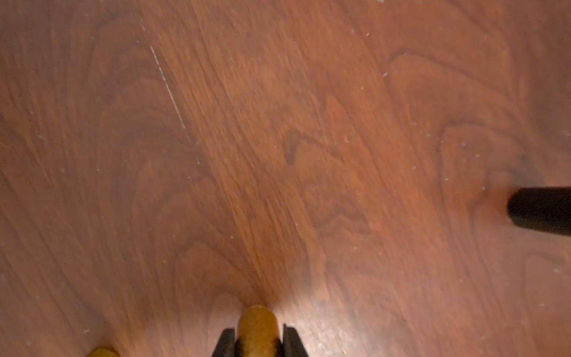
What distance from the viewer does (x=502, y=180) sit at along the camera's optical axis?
135 mm

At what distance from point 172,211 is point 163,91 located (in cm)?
5.2

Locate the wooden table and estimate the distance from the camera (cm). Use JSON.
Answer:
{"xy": [257, 120], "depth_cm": 11.8}

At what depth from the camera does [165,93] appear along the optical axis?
0.112m

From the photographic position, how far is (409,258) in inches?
5.02

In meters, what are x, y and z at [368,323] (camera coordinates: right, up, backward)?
(0.041, -0.067, -0.124)

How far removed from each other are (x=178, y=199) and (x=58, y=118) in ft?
0.210

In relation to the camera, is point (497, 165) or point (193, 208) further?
point (497, 165)

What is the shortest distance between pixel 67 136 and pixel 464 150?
0.188m

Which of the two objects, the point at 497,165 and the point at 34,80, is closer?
the point at 34,80

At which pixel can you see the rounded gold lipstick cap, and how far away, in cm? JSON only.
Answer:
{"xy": [258, 354], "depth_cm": 7.3}

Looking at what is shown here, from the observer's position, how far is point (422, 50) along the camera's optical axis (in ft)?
0.426

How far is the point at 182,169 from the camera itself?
0.112 meters

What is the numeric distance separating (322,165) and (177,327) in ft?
0.327

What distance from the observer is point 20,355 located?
3.92 inches

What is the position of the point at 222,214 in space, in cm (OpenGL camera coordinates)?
(-3.0, -1.6, -11.4)

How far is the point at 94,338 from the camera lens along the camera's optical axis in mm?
105

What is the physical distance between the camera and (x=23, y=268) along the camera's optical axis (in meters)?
0.101
